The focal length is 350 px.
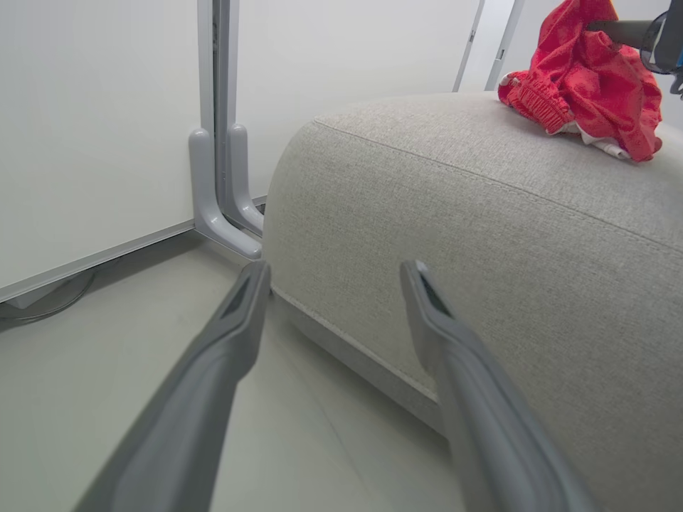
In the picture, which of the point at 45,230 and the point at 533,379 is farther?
the point at 45,230

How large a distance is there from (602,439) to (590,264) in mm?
139

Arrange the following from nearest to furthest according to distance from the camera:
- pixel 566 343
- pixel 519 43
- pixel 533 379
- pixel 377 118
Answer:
1. pixel 566 343
2. pixel 533 379
3. pixel 377 118
4. pixel 519 43

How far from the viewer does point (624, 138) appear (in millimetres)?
276

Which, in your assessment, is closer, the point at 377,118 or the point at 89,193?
the point at 377,118

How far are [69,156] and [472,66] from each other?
4.534ft

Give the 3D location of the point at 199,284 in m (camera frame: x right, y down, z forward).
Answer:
(-0.249, 0.050, 0.614)

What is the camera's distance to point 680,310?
0.210 m

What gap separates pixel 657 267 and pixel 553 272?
0.201 ft

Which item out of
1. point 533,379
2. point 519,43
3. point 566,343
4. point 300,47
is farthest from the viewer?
point 519,43

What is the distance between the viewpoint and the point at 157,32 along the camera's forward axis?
44.8cm

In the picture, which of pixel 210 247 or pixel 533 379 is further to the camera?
pixel 210 247

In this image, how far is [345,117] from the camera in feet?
1.203

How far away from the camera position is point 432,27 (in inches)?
40.55

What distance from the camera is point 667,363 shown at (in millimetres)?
216

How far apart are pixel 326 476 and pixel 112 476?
400mm

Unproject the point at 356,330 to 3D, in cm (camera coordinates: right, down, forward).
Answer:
(1.8, 8.3, 38.6)

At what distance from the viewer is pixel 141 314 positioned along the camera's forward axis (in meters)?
0.539

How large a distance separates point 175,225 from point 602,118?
623 millimetres

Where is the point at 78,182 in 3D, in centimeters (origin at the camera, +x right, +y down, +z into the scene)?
(-35.1, -9.9, 45.5)

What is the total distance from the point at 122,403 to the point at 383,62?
0.929m

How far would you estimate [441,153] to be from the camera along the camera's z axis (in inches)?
11.74

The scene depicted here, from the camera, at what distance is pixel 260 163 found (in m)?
0.721
